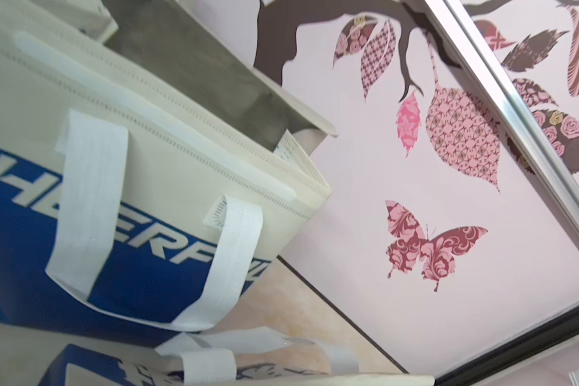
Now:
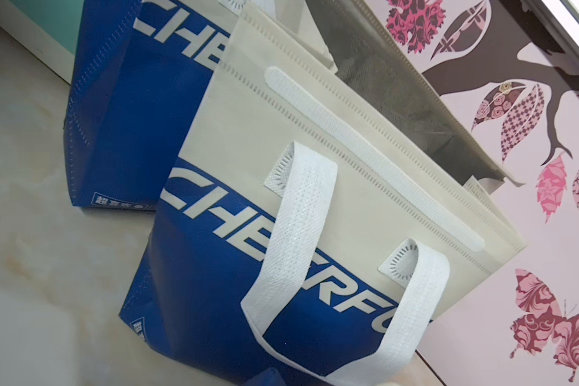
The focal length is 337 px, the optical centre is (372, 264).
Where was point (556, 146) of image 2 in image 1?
[409, 83]
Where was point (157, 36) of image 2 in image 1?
out of view
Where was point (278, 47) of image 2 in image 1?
[19, 13]
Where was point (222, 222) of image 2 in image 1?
[19, 190]
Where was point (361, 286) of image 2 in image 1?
[191, 239]
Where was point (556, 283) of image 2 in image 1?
[419, 210]
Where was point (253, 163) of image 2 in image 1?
[35, 130]
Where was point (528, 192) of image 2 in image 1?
[390, 128]
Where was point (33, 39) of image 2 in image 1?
out of view
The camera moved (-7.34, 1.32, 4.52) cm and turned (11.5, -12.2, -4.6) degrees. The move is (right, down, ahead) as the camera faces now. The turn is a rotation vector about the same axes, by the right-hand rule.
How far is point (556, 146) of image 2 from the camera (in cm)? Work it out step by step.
In image 1: (409, 83)
Lens distortion: small, but non-square pixels can throw off triangulation
Estimated depth ≈ 44.2 cm
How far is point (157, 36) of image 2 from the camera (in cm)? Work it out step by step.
In image 1: out of view, so can't triangulate
Estimated depth ≈ 24.1 cm
